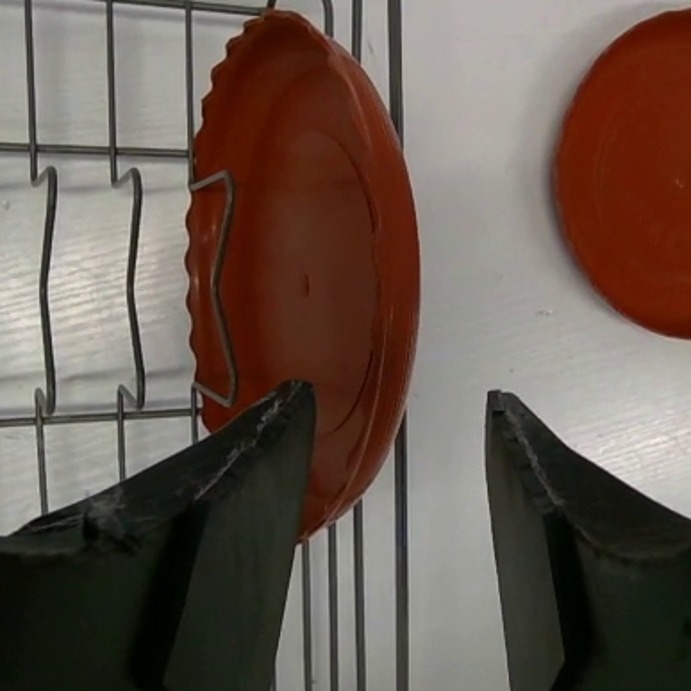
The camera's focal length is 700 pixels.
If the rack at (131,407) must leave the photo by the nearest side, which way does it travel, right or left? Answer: left
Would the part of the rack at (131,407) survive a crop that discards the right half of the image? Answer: yes
